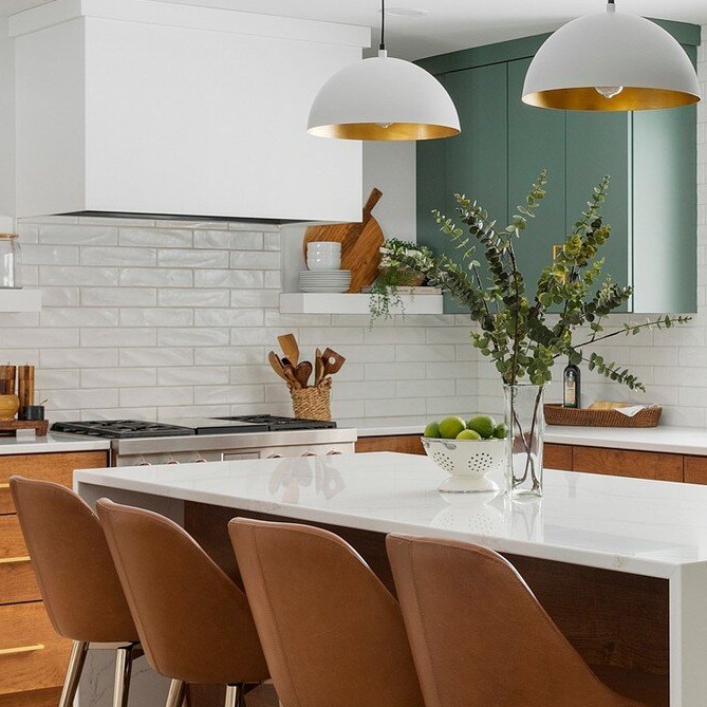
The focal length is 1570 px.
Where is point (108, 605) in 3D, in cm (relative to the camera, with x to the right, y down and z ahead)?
(-60, 62, 387)

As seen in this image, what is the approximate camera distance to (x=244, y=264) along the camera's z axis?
6.52m

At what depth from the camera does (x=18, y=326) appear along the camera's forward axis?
5.96 meters

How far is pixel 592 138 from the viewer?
243 inches

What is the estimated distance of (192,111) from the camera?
5818 millimetres

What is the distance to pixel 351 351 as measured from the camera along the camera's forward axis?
22.6 ft

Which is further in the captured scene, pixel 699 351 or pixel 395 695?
pixel 699 351

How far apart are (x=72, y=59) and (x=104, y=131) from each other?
28 centimetres

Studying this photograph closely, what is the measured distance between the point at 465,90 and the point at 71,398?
7.04 feet

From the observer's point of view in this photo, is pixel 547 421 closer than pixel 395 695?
No

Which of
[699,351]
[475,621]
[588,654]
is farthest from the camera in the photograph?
[699,351]

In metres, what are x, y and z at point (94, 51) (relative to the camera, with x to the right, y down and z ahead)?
(-0.92, -1.07, 5.56)

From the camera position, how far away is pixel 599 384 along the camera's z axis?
6685 mm

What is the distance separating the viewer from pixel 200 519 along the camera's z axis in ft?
14.8

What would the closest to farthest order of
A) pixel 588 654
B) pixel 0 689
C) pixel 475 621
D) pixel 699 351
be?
pixel 475 621, pixel 588 654, pixel 0 689, pixel 699 351

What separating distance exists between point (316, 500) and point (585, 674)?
1.02 m

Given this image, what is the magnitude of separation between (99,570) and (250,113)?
258 cm

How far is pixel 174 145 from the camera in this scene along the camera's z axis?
19.0 ft

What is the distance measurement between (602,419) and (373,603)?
3533 mm

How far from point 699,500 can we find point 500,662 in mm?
1003

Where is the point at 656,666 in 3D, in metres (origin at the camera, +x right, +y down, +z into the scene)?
(0.61, 0.63, 3.17)

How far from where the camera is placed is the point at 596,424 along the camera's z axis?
6373 millimetres

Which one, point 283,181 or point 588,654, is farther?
point 283,181
